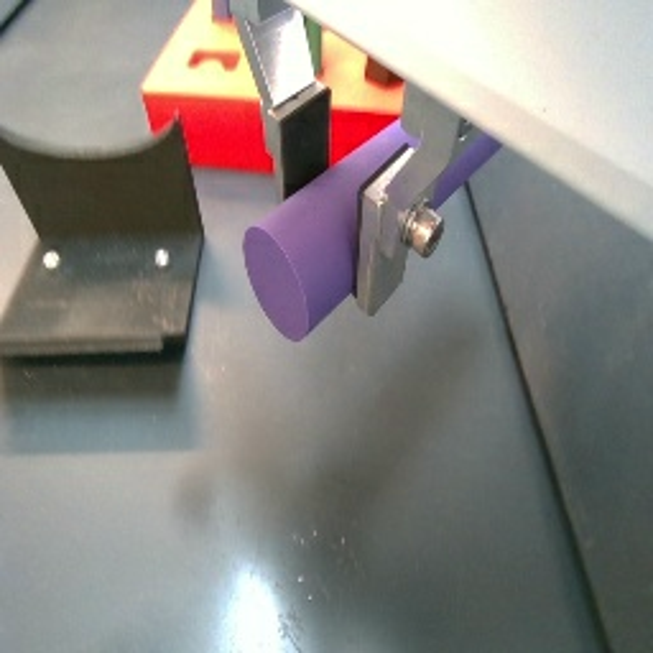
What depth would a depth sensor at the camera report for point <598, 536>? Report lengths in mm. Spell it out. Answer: one hundred eighty millimetres
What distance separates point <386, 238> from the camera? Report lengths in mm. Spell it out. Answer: one hundred thirteen millimetres
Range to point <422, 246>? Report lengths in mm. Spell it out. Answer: one hundred nine millimetres
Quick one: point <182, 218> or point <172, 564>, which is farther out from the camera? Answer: point <182, 218>
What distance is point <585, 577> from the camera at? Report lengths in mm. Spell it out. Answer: one hundred eighty-one millimetres
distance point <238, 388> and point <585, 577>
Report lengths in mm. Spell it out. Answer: one hundred eighty-eight millimetres
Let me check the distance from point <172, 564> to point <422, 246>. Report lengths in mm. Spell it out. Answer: one hundred sixty-two millimetres
